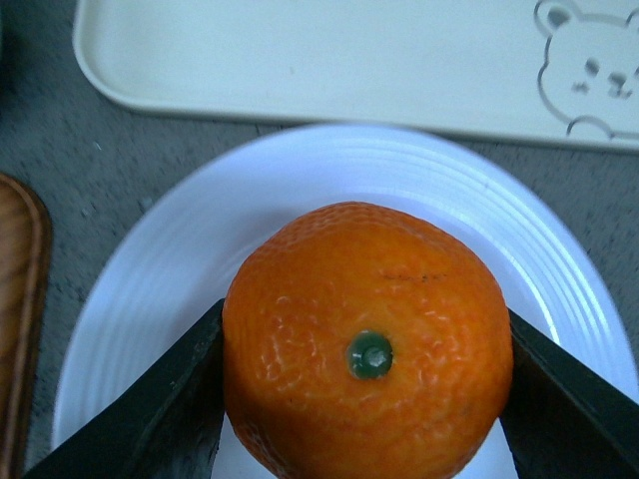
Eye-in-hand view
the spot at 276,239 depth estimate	9.0 centimetres
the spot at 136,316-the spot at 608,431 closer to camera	The spot at 608,431
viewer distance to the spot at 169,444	6.2 centimetres
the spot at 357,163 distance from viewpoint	16.8 centimetres
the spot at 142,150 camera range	18.3 centimetres
